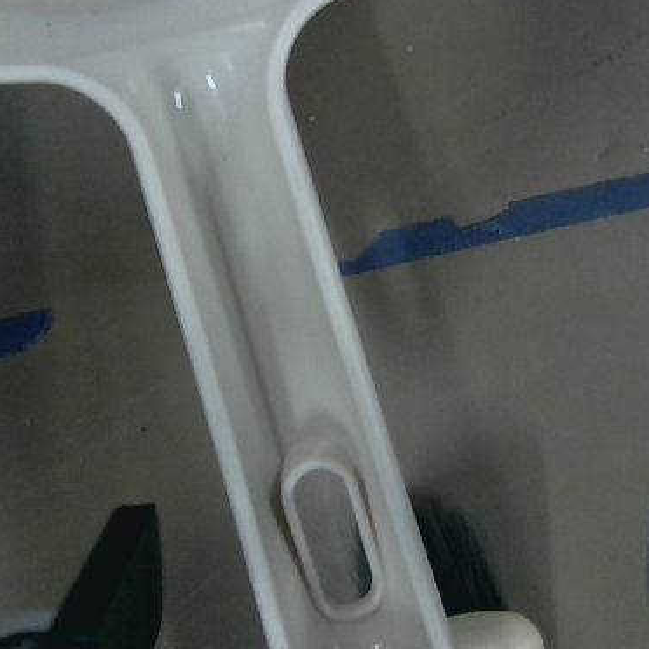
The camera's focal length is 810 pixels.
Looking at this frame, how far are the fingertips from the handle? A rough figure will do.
0.09 m
